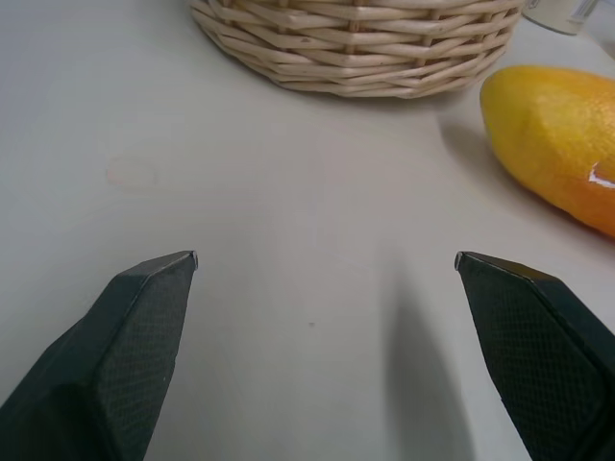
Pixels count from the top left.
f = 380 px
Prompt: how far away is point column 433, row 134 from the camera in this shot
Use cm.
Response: 21 cm

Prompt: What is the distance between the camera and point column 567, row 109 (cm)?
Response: 15 cm

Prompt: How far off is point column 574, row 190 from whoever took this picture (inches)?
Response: 6 in

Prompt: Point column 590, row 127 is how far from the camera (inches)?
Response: 6 in

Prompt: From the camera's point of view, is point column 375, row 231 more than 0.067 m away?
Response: yes

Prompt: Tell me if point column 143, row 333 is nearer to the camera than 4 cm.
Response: no

